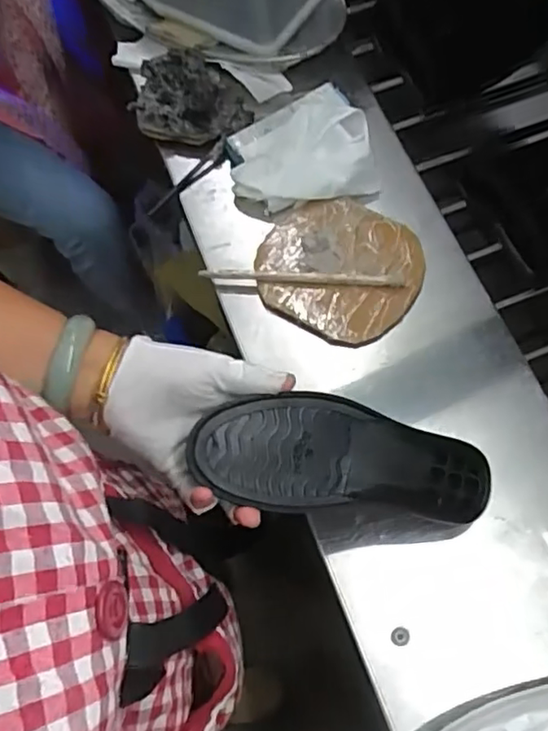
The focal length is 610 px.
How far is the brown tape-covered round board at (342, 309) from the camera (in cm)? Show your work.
Edges: (266, 234), (412, 307)
Real size ≈ 15.8 cm
Apparent size = √((412 − 266)² + (307 − 234)²) = 163 px
Distance = focal length × real size / apparent size = 610 × 15.8 / 163 = 59.1 cm
